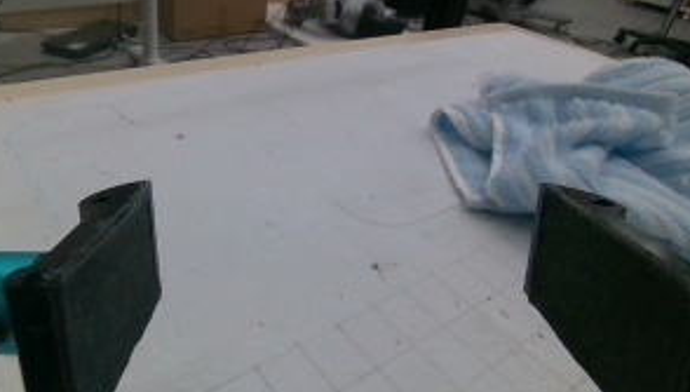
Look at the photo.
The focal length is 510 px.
point (555, 174) camera distance = 285 mm
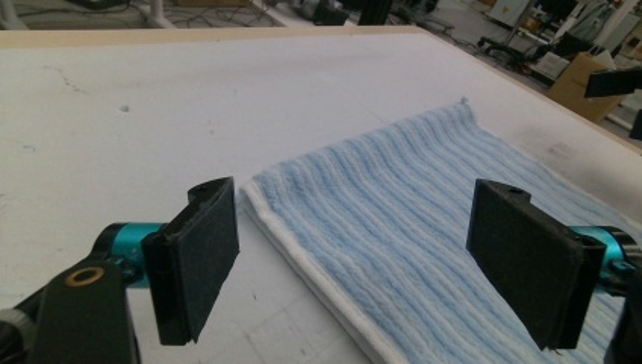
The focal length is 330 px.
point (382, 223) camera distance = 205 mm
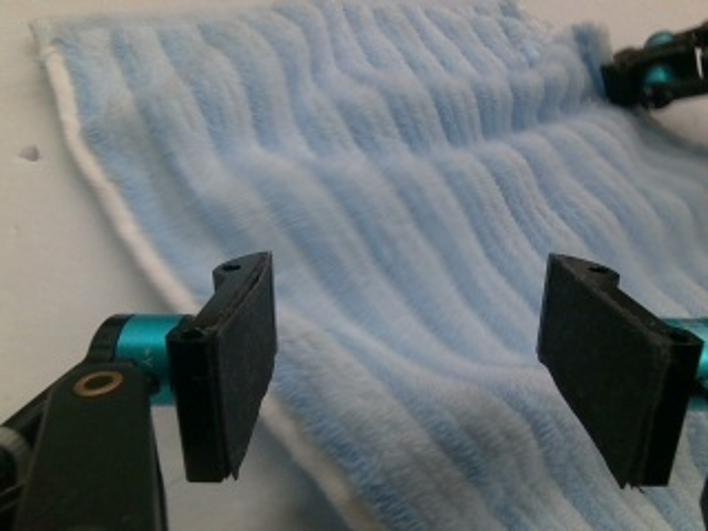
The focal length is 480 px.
point (580, 133) camera distance = 233 mm
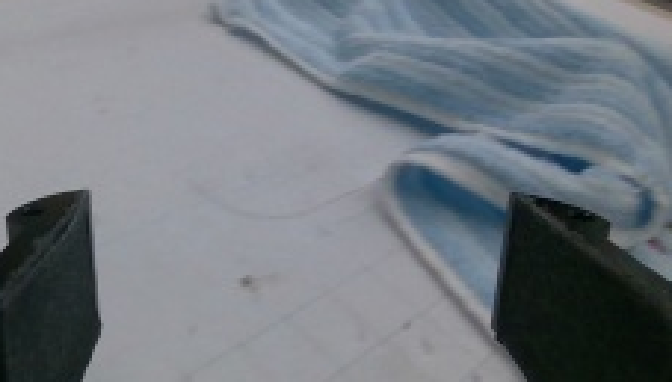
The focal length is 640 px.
point (220, 359) camera distance = 179 mm
